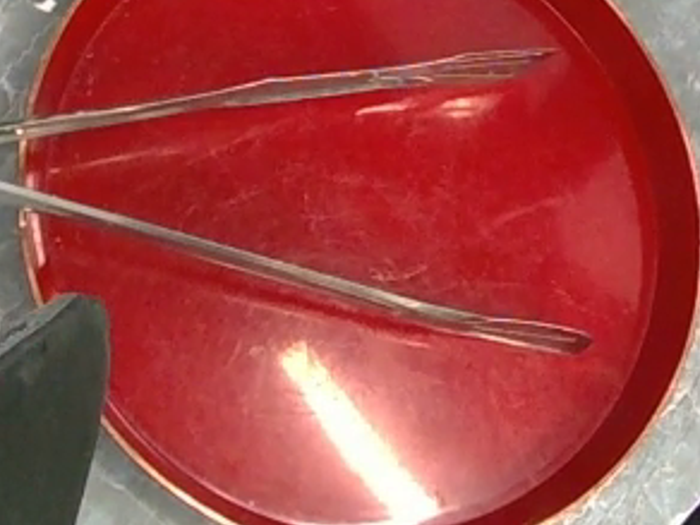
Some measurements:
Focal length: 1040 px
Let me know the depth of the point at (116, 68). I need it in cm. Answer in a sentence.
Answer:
From the lens, the point at (116, 68) is about 43 cm away.
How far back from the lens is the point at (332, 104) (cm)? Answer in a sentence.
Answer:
From where the picture was taken, the point at (332, 104) is about 46 cm away.
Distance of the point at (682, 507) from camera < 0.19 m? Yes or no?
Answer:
No.
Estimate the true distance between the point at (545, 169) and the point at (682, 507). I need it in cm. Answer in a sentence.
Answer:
As the crow flies, the point at (545, 169) to the point at (682, 507) is 17 cm.
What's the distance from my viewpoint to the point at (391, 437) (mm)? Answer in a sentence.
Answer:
From the viewpoint of this photo, the point at (391, 437) is 437 mm away.
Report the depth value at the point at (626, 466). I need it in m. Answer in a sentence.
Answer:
The camera is separated from the point at (626, 466) by 0.47 m.
